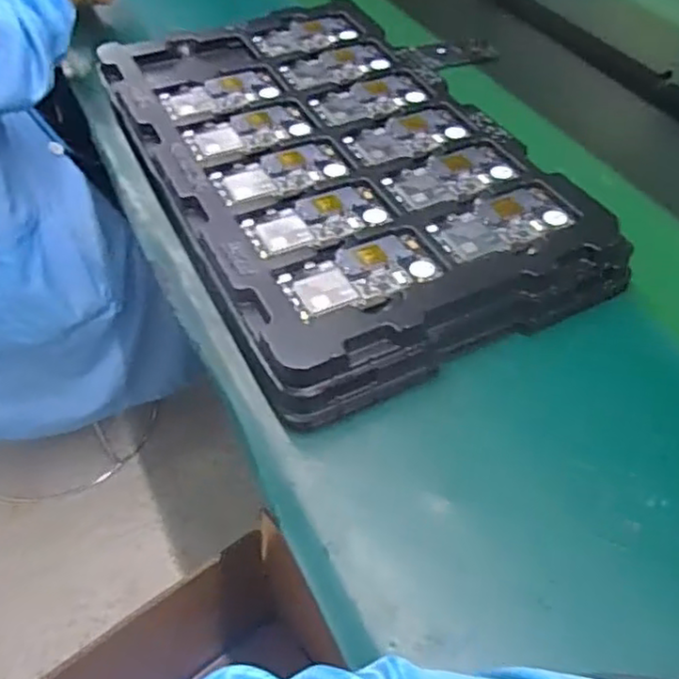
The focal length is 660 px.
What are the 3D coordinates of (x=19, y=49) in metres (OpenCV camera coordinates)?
(-0.350, -0.321, 0.774)

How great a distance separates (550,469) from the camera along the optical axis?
0.471m

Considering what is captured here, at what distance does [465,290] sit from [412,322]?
5.5cm

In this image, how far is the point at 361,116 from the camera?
28.01 inches

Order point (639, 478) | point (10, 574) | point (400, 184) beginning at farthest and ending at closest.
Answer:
point (10, 574), point (400, 184), point (639, 478)

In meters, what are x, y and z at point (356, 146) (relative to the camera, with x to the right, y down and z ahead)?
(0.019, -0.196, 0.674)

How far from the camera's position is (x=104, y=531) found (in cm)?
115.7

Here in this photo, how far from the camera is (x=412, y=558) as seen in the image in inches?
17.17

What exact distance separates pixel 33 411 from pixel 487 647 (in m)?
0.950

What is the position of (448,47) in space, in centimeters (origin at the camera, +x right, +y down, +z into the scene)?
(15.0, -39.8, 89.4)

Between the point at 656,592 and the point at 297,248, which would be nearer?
the point at 656,592

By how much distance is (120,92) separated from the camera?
76.4cm

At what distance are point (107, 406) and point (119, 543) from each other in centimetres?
22.8

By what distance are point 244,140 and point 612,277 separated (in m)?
0.383

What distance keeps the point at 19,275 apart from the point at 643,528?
2.665 ft

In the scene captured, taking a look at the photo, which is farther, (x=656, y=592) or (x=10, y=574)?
(x=10, y=574)

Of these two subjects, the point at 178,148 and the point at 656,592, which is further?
the point at 178,148

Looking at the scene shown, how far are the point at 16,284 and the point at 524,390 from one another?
702mm

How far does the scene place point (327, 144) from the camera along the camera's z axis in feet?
2.219

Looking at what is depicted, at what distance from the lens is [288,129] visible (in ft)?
2.287

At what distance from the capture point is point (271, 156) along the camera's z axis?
2.176 feet

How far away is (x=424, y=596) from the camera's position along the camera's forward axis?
0.418 metres

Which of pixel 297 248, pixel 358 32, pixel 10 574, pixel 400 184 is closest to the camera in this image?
pixel 297 248
